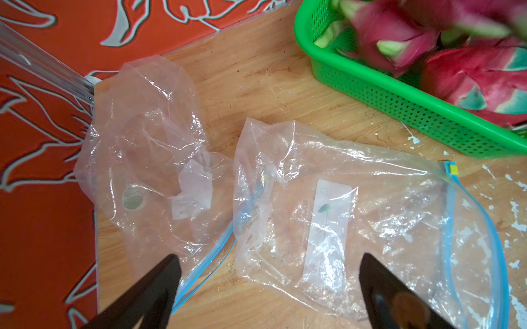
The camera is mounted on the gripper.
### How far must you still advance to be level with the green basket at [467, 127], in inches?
5.4

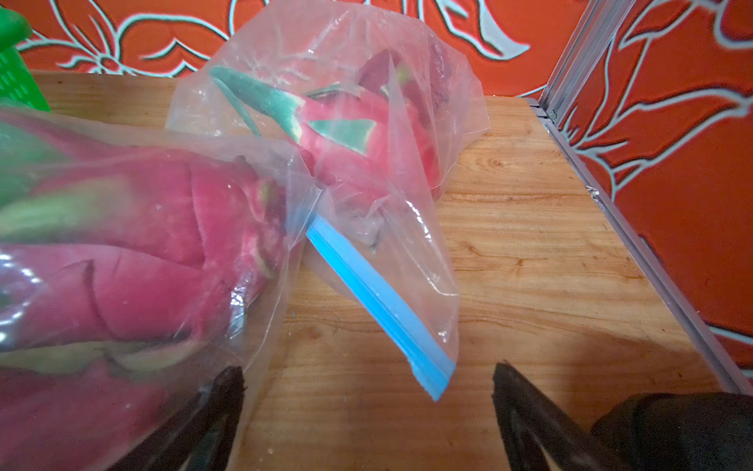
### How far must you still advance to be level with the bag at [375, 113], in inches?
5.0

